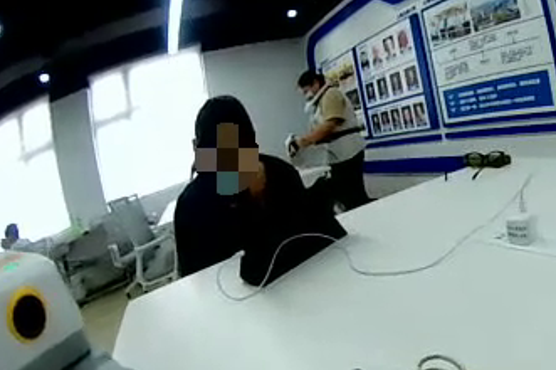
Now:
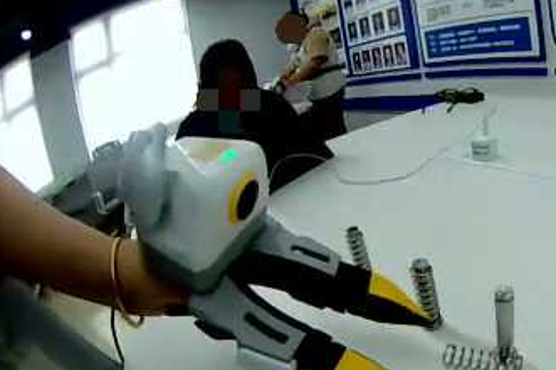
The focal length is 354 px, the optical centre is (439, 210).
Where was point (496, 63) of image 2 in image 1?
[518, 120]
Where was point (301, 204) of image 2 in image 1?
[307, 300]
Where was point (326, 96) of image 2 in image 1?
[345, 160]
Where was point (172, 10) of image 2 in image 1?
[190, 67]
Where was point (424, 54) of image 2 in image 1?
[443, 114]
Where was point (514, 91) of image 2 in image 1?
[541, 150]
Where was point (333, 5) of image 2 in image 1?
[350, 66]
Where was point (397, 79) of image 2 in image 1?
[417, 141]
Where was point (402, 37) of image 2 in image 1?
[420, 97]
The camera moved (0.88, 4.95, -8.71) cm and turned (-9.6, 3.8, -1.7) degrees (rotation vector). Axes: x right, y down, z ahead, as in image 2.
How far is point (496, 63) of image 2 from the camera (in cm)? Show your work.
Match in image 1: (518, 120)
Lens distortion: too large to triangulate
Depth by eye ≈ 246.0 cm
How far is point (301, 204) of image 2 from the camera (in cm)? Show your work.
Match in image 1: (307, 300)
Lens distortion: too large to triangulate
Depth by eye ≈ 53.2 cm
